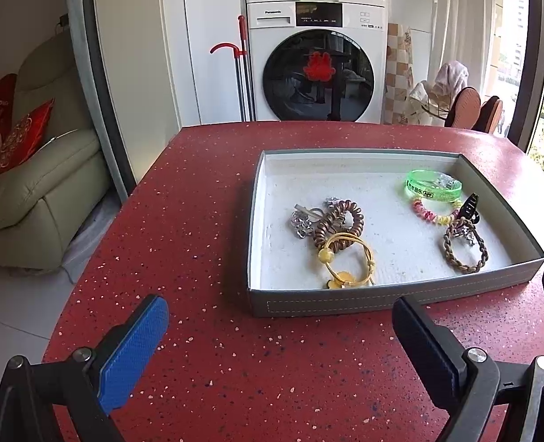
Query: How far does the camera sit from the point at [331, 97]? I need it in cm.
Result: Around 112.8 centimeters.
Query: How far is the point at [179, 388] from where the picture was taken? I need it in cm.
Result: The depth is 16.1 centimeters.
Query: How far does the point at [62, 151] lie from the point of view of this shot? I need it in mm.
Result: Its depth is about 744 millimeters.
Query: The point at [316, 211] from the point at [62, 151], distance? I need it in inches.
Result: They're about 37.1 inches apart.
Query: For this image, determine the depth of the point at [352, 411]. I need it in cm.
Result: The depth is 14.2 centimeters.
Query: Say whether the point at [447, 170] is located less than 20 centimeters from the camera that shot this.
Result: no
